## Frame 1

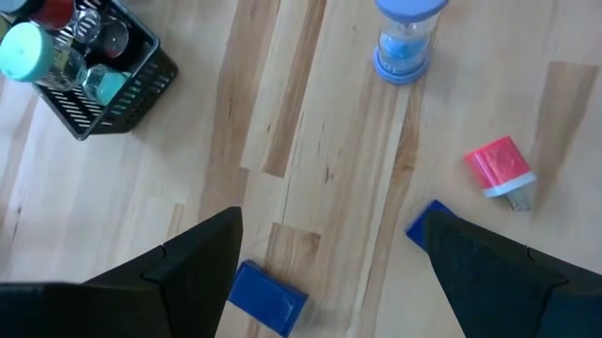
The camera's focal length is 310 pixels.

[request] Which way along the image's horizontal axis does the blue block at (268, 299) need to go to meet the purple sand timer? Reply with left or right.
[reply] Right.
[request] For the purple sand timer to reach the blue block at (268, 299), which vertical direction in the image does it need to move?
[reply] Down.
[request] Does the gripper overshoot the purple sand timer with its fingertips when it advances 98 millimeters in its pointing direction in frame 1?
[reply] No.
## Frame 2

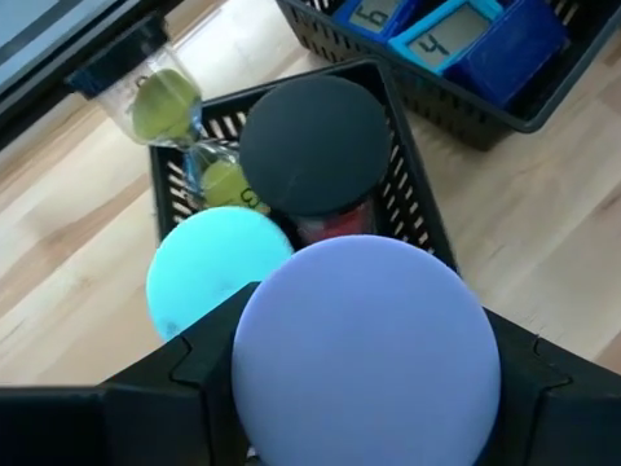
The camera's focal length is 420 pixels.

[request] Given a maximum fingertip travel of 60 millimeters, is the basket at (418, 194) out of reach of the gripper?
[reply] Yes.
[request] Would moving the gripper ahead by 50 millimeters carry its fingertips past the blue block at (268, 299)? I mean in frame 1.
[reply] No.
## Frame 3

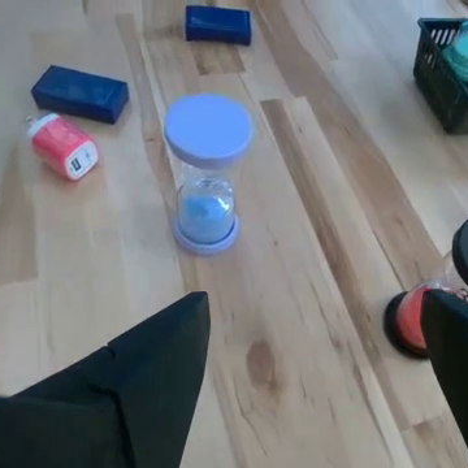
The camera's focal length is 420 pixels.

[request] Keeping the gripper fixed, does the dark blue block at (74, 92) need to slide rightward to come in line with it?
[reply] Yes.
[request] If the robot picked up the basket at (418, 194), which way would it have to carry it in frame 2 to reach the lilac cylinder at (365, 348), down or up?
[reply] Down.
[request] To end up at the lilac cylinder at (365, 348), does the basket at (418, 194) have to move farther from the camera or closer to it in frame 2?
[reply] Closer.
